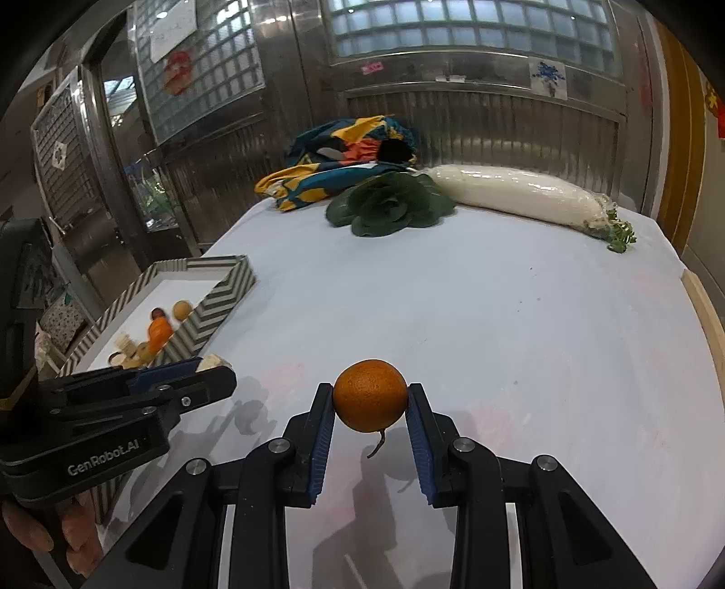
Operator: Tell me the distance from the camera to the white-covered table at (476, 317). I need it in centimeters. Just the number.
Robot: 22.0
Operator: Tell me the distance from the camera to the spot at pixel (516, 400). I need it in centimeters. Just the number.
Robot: 16.0
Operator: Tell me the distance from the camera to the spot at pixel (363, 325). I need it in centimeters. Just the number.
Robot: 23.3
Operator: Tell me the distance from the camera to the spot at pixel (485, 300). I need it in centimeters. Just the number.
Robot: 23.2
